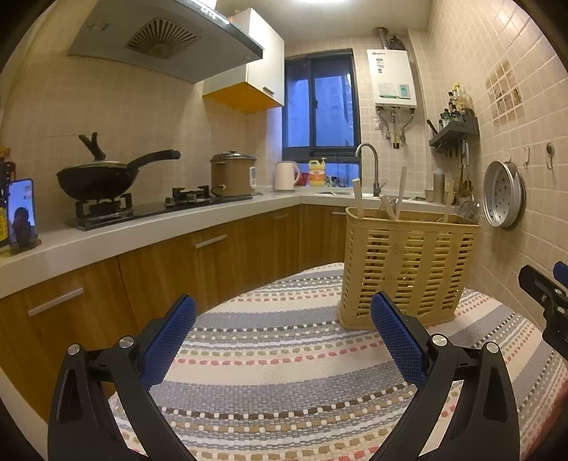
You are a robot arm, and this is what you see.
I need the actual distance from the striped woven cloth at <284, 372> to the yellow slotted utensil basket at <405, 269>, not the on-screen one.
17.5 centimetres
Which is closer to where the photo was taken from, pixel <122, 203> or the striped woven cloth at <284, 372>?
the striped woven cloth at <284, 372>
Checking: how far is pixel <313, 185> from my camera right now?
181.1 centimetres
Camera-to-yellow slotted utensil basket at <405, 269> range?
22.3 centimetres
Compared with pixel <214, 270>, is pixel <420, 84> closer to the camera?
no
Which sits in front relative to the camera, pixel <262, 72> or pixel <450, 248>?
pixel <450, 248>
Q: distance between pixel <313, 185> and pixel <122, 203>?
148.0 centimetres
What's the distance from my viewpoint to pixel <366, 242>?
22.4 centimetres
